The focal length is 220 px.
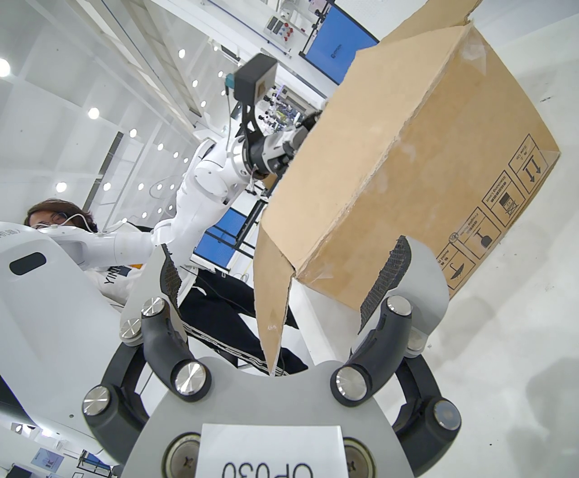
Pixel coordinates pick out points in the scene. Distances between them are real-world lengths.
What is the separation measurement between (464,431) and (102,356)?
1.594 ft

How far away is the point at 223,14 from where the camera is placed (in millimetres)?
3417

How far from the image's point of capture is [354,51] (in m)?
3.208

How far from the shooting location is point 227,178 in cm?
38.1

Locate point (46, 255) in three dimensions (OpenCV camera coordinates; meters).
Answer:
(-0.403, 0.043, 0.362)

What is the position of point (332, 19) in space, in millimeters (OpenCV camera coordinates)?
(814, -3046, 2889)

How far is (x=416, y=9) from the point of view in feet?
7.222

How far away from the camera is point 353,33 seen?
9.606ft

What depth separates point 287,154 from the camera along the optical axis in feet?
0.994

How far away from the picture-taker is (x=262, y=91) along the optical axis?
0.269 metres

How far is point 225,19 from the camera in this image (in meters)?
3.439

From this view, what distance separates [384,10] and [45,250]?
3.869 m

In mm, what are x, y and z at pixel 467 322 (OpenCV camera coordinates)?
(180, 85, 188)

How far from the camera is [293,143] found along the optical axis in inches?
11.67
